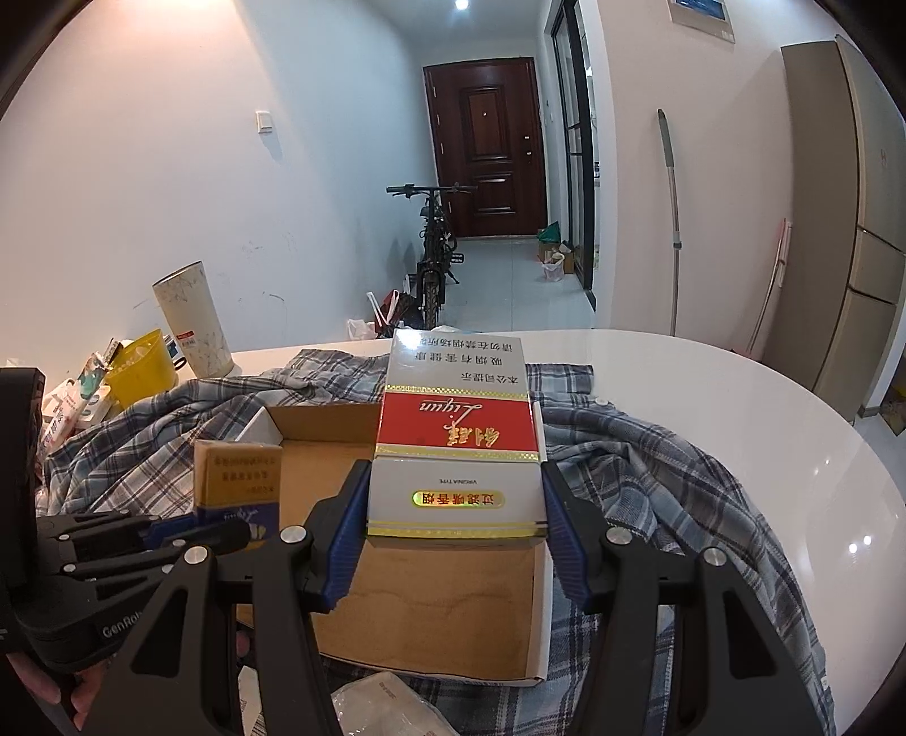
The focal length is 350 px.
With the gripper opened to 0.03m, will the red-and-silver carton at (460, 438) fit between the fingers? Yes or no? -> No
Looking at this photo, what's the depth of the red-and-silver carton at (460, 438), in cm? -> 11.5cm
